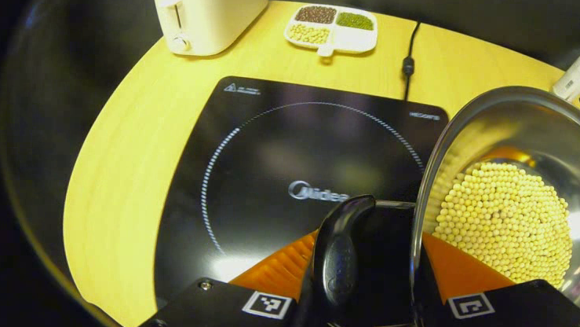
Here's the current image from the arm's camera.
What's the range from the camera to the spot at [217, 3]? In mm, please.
268
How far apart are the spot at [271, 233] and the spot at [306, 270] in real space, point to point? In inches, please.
3.8
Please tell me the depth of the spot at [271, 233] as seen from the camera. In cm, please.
19.8
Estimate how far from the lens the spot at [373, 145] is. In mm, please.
223
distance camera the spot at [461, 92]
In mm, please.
305
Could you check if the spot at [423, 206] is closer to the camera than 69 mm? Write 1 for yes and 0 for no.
0
